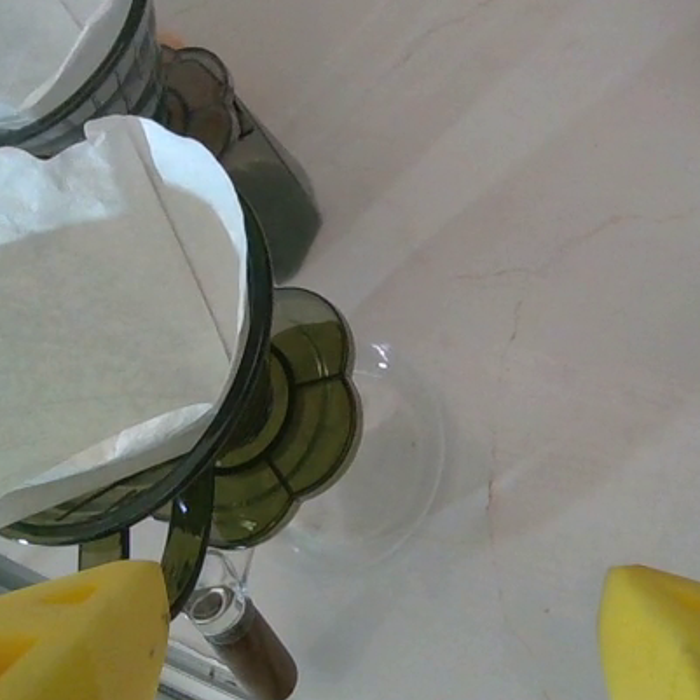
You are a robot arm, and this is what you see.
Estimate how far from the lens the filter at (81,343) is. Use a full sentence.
The z-distance from the camera to the filter at (81,343) is 20.3 cm.
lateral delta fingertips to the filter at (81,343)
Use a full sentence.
Centering the tool tip on the filter at (81,343) calls for a sideways translation of 9.0 cm left.
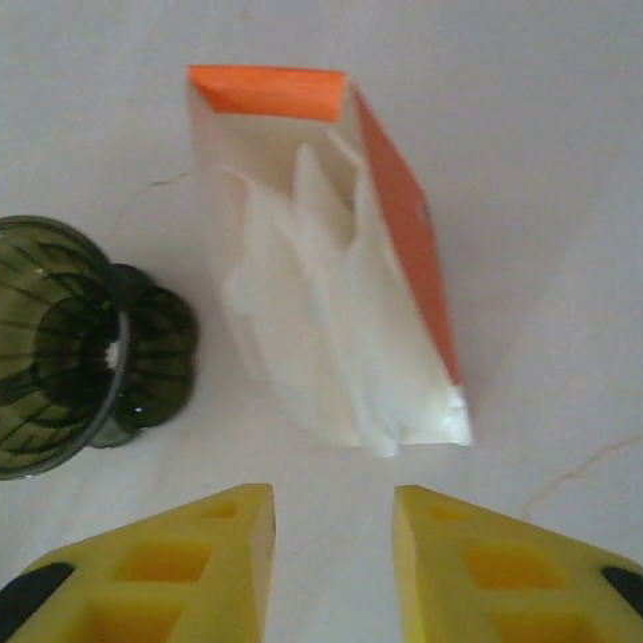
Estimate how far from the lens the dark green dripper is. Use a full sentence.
The z-distance from the camera to the dark green dripper is 25.4 cm.
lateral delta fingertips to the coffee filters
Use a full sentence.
Centering the tool tip on the coffee filters calls for a sideways translation of 1.0 cm left.
